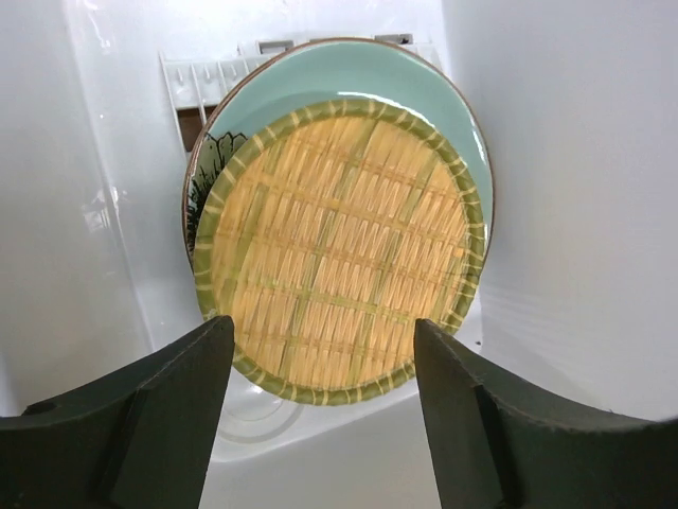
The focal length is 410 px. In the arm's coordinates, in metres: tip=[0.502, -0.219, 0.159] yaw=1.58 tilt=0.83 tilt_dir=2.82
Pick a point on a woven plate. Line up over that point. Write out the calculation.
Woven plate: at (342, 227)
Spot straight below the gripper: (274, 289)
Gap right in the picture ≈ 0.043 m
Gap up in the picture ≈ 0.036 m
Picture right, in the arm's axes = (cos(yaw), sin(yaw)) = (cos(1.58), sin(1.58)) = (-0.009, 1.000)
Picture up, in the arm's axes = (-sin(yaw), cos(yaw)) = (-1.000, -0.009)
Move = gap right · picture right + gap up · picture up = 0.043 · (-0.009, 1.000) + 0.036 · (-1.000, -0.009) = (-0.036, 0.043) m
Target = tip + move = (0.502, -0.219) + (-0.036, 0.043) = (0.466, -0.176) m
Distance to move = √((-0.036)² + 0.043²) = 0.056 m
Already lined up (within 0.02 m)? 0.056 ≥ 0.02, so no
